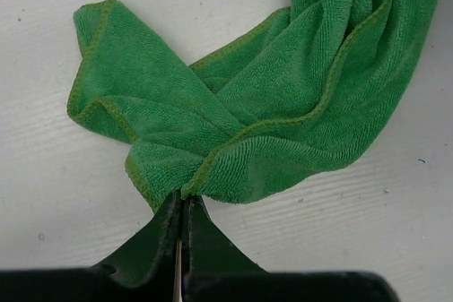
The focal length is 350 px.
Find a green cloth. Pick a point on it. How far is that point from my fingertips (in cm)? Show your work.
Where the fingertips would meet: at (186, 196), depth: about 14.8 cm
Green cloth: at (284, 106), depth: about 21.2 cm
Forward = object depth - fingertip depth = 21.2 - 14.8 = 6.4 cm
Right of the fingertips: about 5.6 cm
Down from the fingertips: about -4.4 cm
Distance = sqrt(forward^2 + right^2 + down^2) = sqrt(6.4^2 + 5.6^2 + (-4.4)^2) = 9.6 cm
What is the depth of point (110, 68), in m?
0.216
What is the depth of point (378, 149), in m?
0.230
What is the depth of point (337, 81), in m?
0.207
